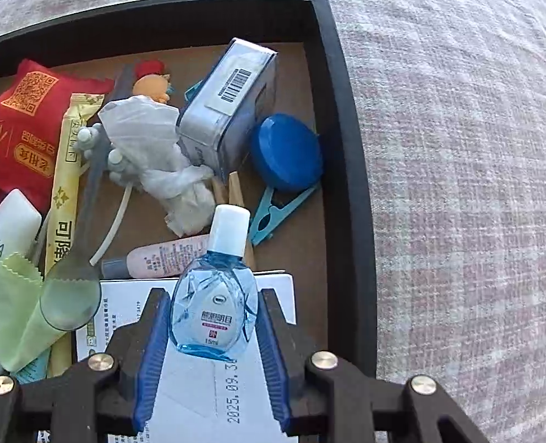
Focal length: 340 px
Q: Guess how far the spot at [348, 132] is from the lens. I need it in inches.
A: ~7.1 in
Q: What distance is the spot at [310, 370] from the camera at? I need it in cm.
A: ~7.9 cm
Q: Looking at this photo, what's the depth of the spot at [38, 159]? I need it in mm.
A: ~178 mm
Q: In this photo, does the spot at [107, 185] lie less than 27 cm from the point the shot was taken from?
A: Yes
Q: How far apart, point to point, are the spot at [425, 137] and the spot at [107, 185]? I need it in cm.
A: ~23.2 cm
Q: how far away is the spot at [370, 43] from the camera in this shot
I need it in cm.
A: ~25.3 cm
